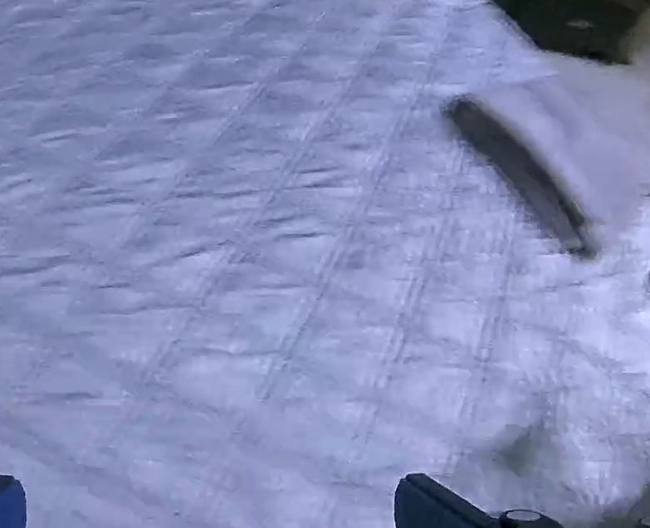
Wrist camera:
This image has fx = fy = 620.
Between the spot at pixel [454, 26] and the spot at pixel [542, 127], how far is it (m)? ~0.186 meters
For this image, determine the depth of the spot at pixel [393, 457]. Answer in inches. ~11.1 inches
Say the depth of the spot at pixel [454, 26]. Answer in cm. ~60.7 centimeters
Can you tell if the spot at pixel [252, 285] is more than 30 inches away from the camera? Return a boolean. False
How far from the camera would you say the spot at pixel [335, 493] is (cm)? ~26.3 centimeters
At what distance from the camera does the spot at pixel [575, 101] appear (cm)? ~53.7 centimeters
